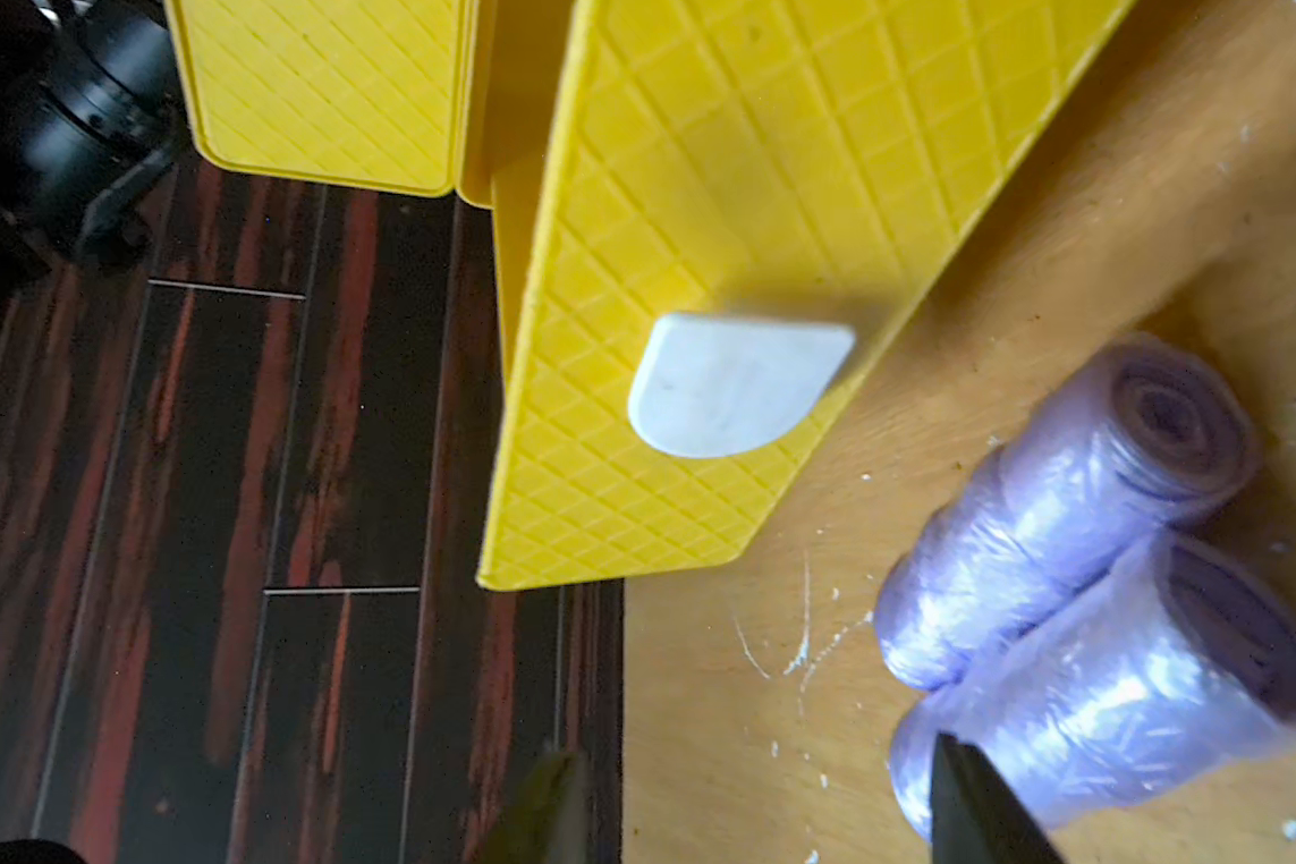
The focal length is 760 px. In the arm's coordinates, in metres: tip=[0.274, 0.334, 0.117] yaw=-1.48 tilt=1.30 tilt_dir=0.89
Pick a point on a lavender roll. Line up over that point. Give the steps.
Lavender roll: at (1119, 696)
Spot straight below the gripper: (1234, 746)
Error right in the image ≈ -0.015 m
Error up in the image ≈ 0.005 m
Image right, in the arm's axes = (cos(yaw), sin(yaw)) = (cos(-1.48), sin(-1.48)) = (0.091, -0.996)
Image up, in the arm's axes = (-sin(yaw), cos(yaw)) = (0.996, 0.091)
Move = error right × image right + error up × image up = -0.015 × (0.091, -0.996) + 0.005 × (0.996, 0.091) = (0.004, 0.015) m
New position = tip + move = (0.274, 0.334) + (0.004, 0.015) = (0.278, 0.349) m
Distance to move = √(0.004² + 0.015²) = 0.016 m
Lined up before the move (within 0.02 m)? 0.016 < 0.02, so yes
